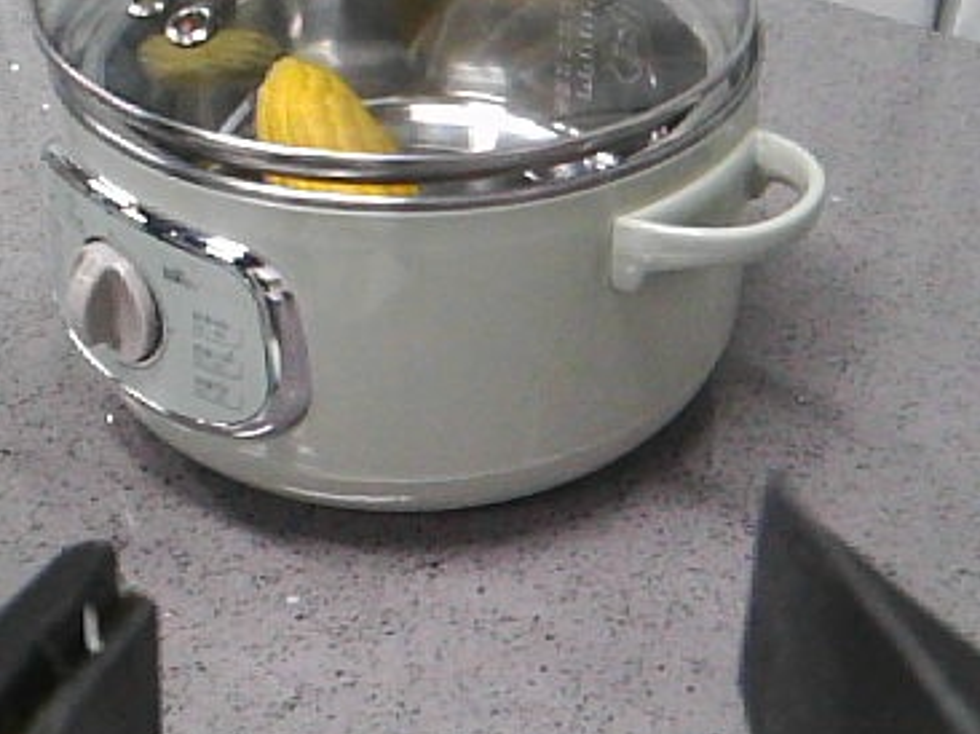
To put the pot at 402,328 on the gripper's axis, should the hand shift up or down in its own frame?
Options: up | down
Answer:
down
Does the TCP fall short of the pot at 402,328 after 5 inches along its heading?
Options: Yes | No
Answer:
Yes
